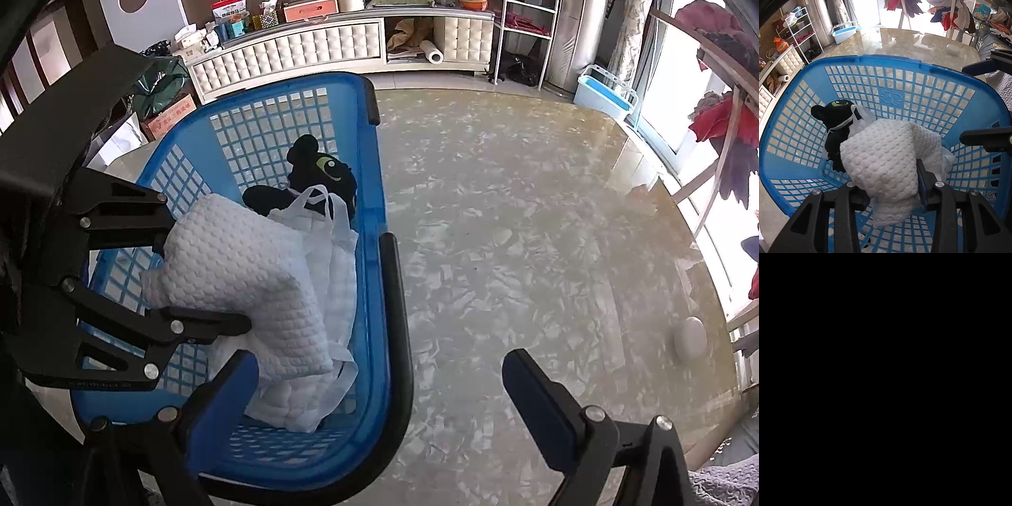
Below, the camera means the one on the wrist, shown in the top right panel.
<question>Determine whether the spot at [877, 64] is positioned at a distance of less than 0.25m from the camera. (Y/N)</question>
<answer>Y</answer>
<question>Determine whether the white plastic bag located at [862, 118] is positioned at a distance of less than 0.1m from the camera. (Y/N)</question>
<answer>N</answer>
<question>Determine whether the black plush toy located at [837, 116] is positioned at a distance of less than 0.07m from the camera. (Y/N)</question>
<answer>N</answer>
